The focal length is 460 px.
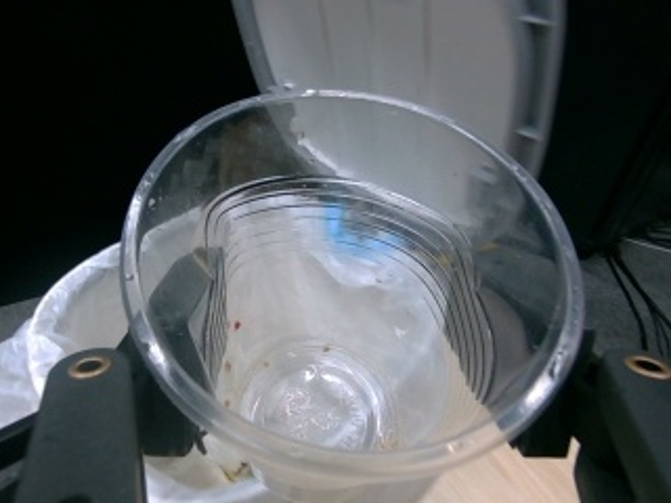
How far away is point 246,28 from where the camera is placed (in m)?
0.292

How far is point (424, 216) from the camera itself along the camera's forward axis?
142 mm

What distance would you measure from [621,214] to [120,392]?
1.837m

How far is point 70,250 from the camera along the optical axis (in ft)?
3.222

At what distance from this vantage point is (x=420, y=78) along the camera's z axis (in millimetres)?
224

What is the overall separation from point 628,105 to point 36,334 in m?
1.583

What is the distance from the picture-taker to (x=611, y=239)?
1.691 metres

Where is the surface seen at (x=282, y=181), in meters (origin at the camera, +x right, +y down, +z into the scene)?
(-0.017, -0.022, 0.143)

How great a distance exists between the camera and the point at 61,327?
0.769 ft

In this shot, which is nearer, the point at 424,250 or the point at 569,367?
the point at 569,367

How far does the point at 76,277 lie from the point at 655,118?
157.3 cm

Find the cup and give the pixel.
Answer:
(347, 304)

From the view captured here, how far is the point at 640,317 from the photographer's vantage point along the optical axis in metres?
1.510

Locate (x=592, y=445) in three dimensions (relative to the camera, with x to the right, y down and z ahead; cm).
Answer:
(4.0, 3.0, 7.4)

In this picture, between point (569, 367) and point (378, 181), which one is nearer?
point (569, 367)

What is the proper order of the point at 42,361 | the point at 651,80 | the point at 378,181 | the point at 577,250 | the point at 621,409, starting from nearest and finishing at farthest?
the point at 621,409 → the point at 378,181 → the point at 42,361 → the point at 651,80 → the point at 577,250

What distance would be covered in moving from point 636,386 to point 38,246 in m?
1.113

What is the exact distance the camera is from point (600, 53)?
1.329 metres
